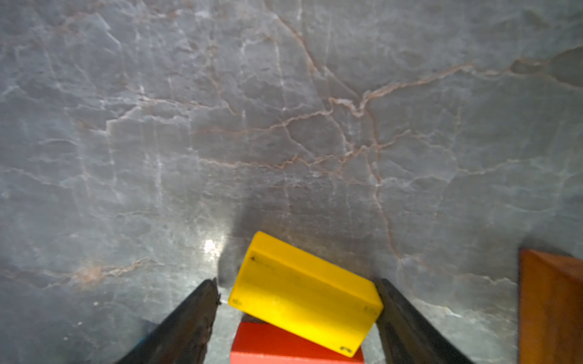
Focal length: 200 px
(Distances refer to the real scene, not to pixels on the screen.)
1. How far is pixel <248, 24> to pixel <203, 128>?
Just about 4.1 centimeters.
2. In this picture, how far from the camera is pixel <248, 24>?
Its depth is about 7.6 centimeters.
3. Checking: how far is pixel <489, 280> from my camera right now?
I'd say 9.3 centimeters.
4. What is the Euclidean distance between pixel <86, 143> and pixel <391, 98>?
Best guess: 12.9 centimeters.
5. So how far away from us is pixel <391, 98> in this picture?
Approximately 7.9 centimeters.
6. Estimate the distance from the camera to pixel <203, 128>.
About 8.5 centimeters from the camera.
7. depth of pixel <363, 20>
7.4 centimeters from the camera.
